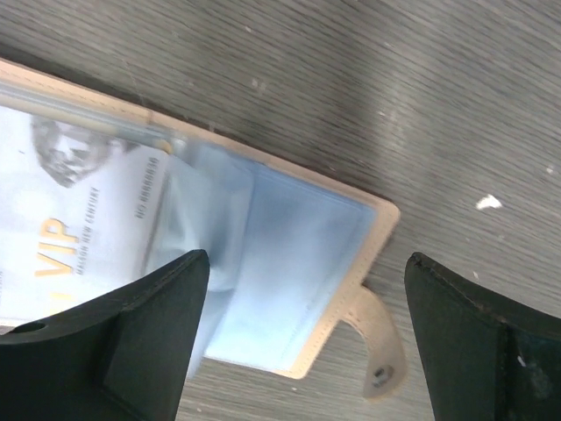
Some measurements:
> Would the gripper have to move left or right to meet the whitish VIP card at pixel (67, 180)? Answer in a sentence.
The whitish VIP card at pixel (67, 180) is positioned to the gripper's left.
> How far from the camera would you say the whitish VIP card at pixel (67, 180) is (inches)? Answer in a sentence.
Seen from the camera, the whitish VIP card at pixel (67, 180) lies at a depth of 5.2 inches.
